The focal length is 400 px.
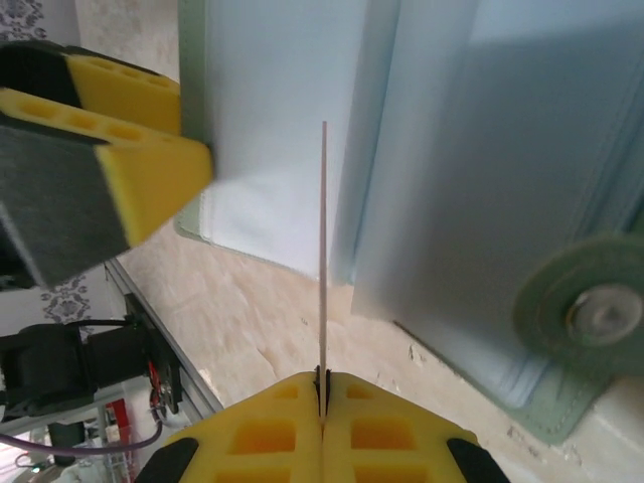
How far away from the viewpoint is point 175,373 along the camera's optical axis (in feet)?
1.32

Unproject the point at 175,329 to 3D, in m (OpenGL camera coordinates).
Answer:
(-0.145, -0.083, -0.390)

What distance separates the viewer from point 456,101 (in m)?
0.11

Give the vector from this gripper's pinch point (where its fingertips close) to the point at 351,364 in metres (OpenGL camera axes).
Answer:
(0.012, -0.014, -0.072)

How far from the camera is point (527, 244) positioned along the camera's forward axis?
0.324 feet

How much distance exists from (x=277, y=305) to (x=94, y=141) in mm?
122

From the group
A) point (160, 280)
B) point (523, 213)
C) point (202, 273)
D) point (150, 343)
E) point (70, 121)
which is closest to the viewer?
point (523, 213)

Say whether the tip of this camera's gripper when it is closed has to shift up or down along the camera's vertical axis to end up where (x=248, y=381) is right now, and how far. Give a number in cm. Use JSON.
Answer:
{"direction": "down", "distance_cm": 5.4}

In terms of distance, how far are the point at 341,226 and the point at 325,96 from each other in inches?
1.67

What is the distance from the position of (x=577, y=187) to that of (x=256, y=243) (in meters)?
0.10

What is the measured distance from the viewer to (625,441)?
88 mm

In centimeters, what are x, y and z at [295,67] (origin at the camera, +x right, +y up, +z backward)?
(-0.8, 5.3, -11.8)

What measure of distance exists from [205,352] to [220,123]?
23.3 cm

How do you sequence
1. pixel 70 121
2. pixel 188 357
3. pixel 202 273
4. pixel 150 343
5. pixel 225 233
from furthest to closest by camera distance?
pixel 150 343, pixel 188 357, pixel 202 273, pixel 225 233, pixel 70 121

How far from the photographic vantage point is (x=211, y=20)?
129 millimetres

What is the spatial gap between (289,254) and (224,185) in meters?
0.04

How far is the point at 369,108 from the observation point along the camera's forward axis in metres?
0.12

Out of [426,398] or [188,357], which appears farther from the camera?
[188,357]

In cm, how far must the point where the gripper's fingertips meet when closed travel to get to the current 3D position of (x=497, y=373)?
5.2

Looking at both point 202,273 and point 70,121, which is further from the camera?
point 202,273

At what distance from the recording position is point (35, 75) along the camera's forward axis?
0.517 ft

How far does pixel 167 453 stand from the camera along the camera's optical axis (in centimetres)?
6.0

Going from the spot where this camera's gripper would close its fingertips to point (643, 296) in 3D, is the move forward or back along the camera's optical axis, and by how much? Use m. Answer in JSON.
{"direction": "back", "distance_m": 0.017}

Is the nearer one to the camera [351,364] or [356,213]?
[356,213]

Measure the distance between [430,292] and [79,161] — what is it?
0.366 feet

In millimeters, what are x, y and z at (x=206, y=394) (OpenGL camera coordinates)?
(-99, -128, -337)

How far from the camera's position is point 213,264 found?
27.6cm
